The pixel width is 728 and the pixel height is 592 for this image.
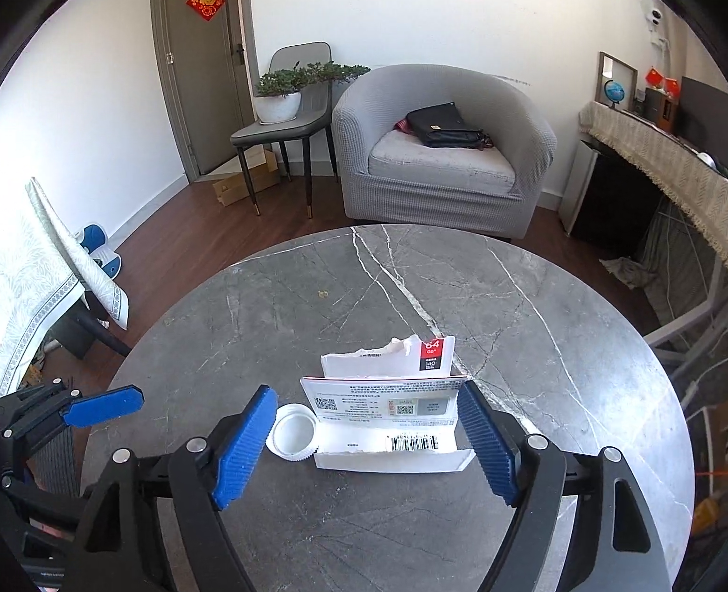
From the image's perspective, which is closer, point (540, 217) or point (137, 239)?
point (540, 217)

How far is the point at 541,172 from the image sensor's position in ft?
2.292

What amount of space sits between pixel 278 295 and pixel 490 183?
0.821 m

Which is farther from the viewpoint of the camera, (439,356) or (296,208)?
(296,208)

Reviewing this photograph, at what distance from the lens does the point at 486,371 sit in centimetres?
16.3

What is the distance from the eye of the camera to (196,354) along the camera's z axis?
0.181m

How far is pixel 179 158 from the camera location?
66.73 inches

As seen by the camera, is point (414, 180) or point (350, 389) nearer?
point (350, 389)

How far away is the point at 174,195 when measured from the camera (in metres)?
1.751

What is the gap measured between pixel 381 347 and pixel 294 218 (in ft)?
3.979

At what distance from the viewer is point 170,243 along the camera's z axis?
4.166 feet

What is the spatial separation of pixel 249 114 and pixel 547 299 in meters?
2.855

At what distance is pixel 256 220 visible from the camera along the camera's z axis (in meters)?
1.304

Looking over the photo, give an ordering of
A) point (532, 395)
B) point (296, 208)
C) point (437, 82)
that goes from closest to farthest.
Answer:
1. point (532, 395)
2. point (437, 82)
3. point (296, 208)

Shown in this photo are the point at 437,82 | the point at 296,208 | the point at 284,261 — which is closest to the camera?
the point at 284,261

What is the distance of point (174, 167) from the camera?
167.7 centimetres

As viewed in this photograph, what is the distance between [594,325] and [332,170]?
1.539 meters

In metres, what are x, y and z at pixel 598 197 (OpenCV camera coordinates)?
(1.066, -0.466, 0.927)

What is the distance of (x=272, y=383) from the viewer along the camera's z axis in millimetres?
165

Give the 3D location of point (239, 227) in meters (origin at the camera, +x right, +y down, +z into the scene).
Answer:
(-0.607, -0.340, 1.278)

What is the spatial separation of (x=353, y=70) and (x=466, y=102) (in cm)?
50.8

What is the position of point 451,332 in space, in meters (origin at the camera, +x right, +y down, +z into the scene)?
(0.058, 0.024, 0.185)

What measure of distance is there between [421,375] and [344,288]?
95 mm
